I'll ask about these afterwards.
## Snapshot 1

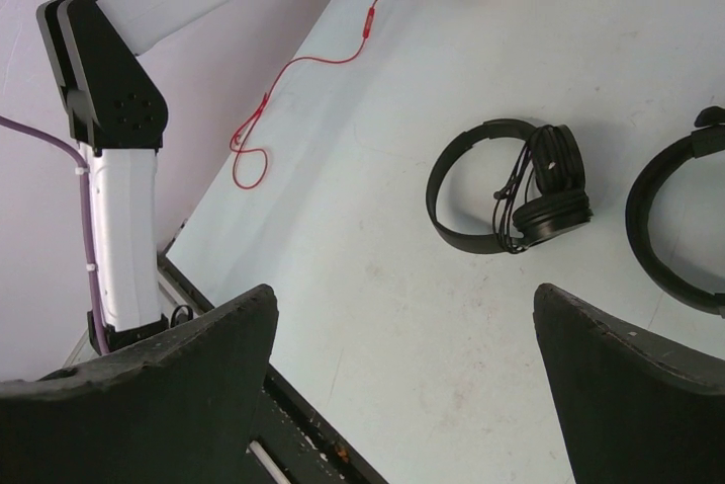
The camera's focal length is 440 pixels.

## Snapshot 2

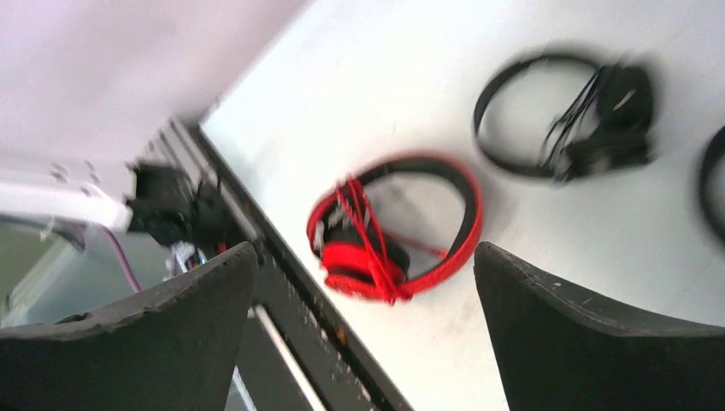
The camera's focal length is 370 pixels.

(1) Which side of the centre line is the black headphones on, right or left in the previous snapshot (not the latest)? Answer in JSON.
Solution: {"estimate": "right"}
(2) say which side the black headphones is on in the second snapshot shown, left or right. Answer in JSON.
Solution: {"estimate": "right"}
